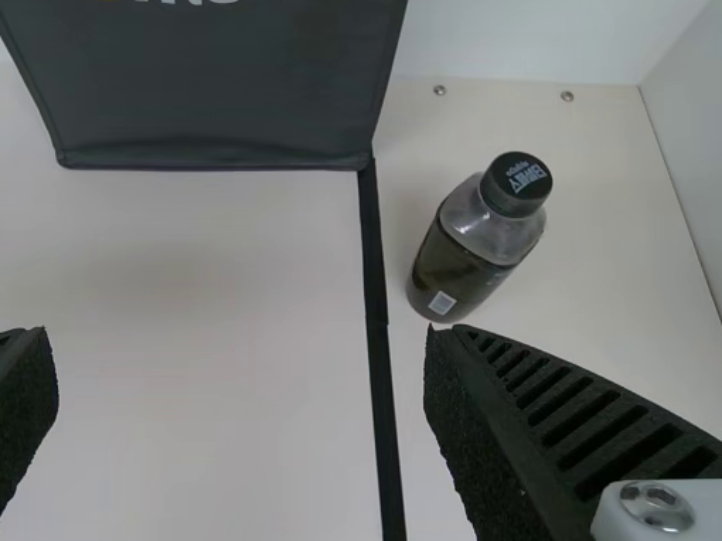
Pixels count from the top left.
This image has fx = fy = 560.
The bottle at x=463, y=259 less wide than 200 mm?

yes

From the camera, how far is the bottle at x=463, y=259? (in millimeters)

379

